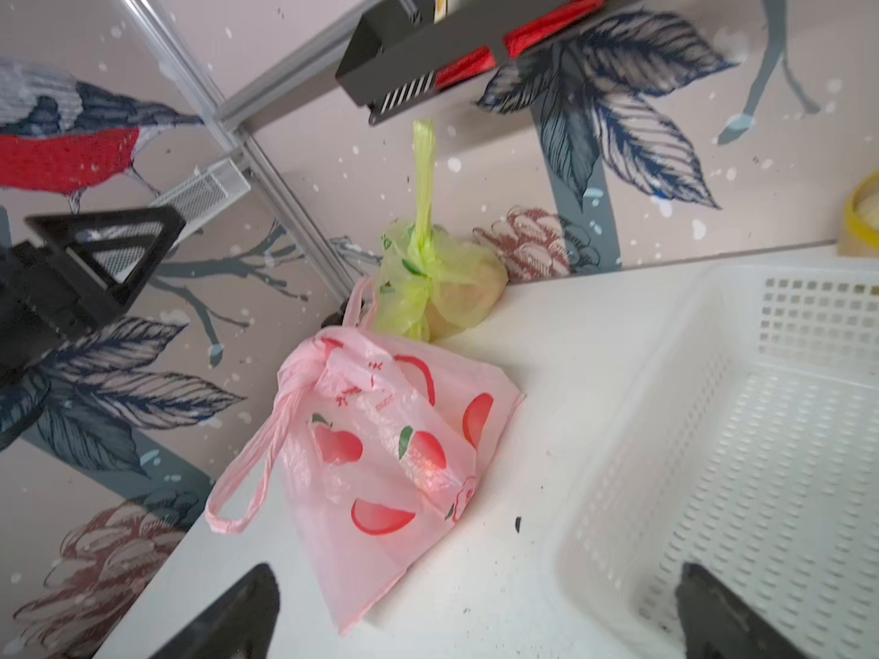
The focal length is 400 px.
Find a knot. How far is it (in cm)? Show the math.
Location: (318, 356)
Endpoints: (316, 336), (326, 395)
Size in pixels = √((326 - 316)² + (395 - 336)²) = 60 px
Actual size ≈ 5.8 cm
Distance = focal length · actual size / size in pixels = 400 · 5.8 / 60 = 38.7 cm
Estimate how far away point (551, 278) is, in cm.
73.4
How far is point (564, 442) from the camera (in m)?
0.463
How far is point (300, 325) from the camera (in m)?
0.896
